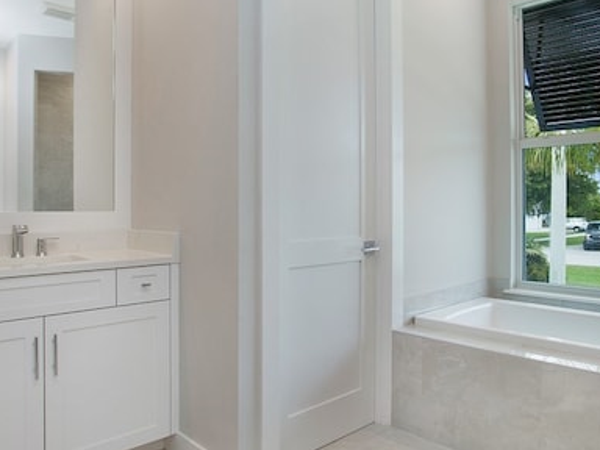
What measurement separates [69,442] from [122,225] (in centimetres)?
101

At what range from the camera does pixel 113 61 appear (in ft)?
8.40

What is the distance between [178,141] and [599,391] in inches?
78.0

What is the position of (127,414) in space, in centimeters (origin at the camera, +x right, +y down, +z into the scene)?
(-69, 77, 214)

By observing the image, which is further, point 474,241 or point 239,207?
point 474,241

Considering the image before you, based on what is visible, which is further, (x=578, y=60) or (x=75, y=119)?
(x=578, y=60)

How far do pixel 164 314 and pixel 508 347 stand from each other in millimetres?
1524

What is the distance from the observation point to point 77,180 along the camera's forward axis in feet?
8.16

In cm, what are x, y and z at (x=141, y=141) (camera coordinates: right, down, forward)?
(-77, -41, 252)

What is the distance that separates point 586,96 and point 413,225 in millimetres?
1399

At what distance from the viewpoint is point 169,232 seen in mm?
2309

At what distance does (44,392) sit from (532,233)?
2.83 m

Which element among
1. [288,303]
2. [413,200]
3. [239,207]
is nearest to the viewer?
[239,207]

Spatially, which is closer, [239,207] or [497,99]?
[239,207]

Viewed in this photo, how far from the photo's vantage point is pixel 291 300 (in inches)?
89.2

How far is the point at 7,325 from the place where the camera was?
1864mm

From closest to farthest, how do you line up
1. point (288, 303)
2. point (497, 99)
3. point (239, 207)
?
1. point (239, 207)
2. point (288, 303)
3. point (497, 99)

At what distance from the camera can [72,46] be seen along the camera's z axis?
8.11 ft

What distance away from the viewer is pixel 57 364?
197 centimetres

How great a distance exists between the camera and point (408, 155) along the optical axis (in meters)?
2.69

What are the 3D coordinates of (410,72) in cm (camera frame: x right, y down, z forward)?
(61, -84, 269)

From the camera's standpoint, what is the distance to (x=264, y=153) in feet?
6.37

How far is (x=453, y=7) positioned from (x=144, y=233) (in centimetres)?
224
